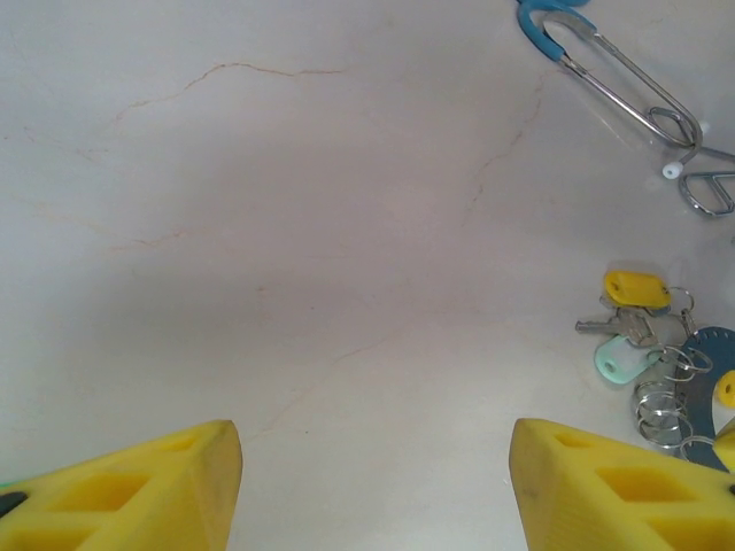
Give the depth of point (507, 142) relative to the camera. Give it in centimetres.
29.0 cm
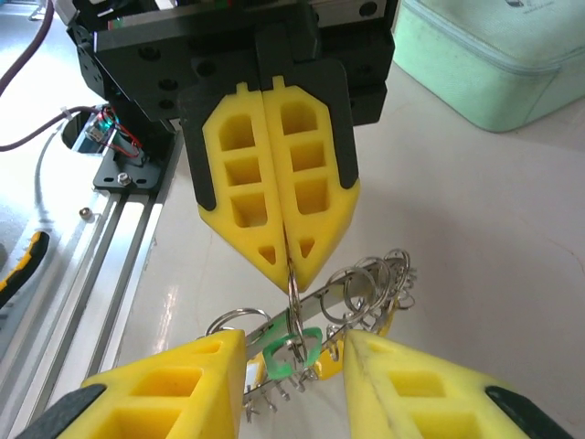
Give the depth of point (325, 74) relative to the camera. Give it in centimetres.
10.8 cm
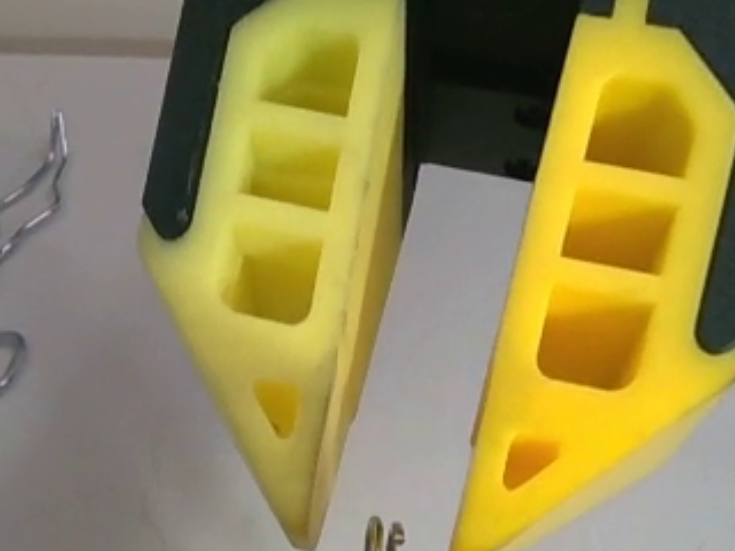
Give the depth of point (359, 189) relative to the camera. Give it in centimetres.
10.1 cm
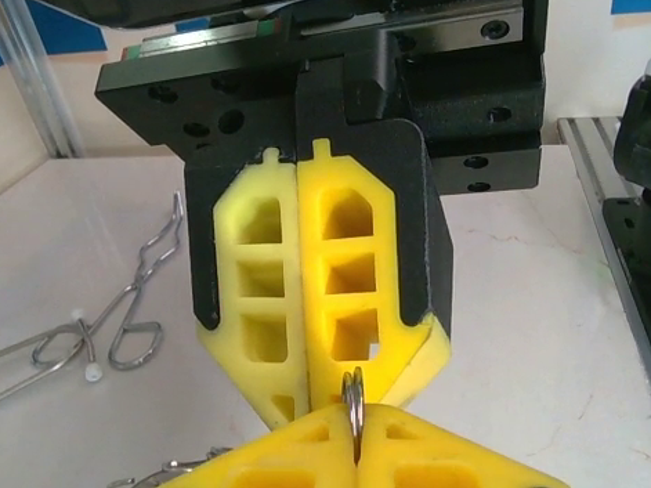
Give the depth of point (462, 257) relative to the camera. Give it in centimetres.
46.8 cm
